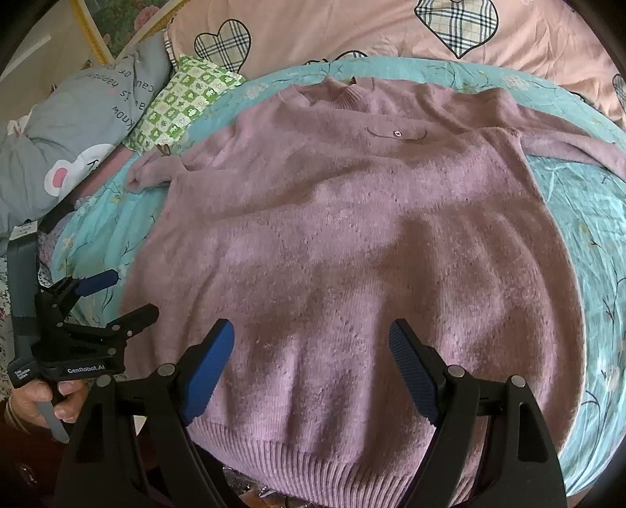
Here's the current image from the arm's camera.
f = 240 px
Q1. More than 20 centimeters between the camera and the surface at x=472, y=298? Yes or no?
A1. No.

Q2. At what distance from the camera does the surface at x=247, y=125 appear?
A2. Looks like 32.6 centimeters.

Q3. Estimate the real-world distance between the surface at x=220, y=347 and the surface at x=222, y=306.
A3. ~8.8 centimeters

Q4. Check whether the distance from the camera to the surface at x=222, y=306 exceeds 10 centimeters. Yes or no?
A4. Yes.

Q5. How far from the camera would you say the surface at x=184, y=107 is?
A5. Depth: 47.5 centimeters.

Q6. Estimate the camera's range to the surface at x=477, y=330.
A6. Looks like 11.6 centimeters.

